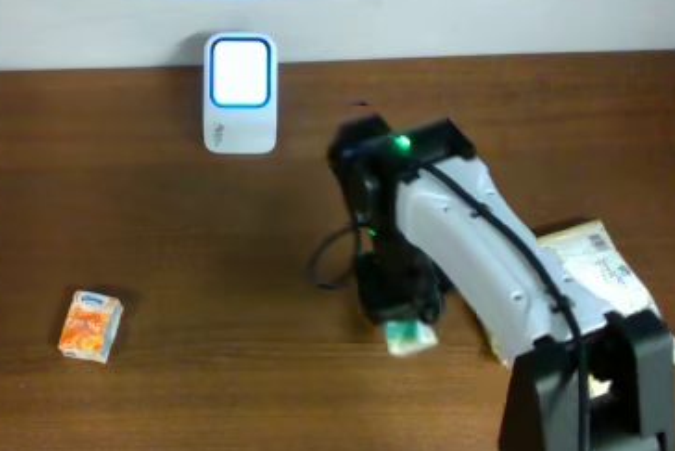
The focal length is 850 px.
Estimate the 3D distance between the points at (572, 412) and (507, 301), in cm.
8.2
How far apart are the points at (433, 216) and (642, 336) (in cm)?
16.8
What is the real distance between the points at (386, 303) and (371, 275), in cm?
3.4
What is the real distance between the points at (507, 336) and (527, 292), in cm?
3.4
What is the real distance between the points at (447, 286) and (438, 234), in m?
0.18
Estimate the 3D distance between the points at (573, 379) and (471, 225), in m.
0.14
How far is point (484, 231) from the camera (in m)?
0.57
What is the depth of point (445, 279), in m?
0.79
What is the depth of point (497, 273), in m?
0.55
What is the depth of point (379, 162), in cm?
64.6
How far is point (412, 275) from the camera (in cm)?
74.7
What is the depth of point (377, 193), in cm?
65.1
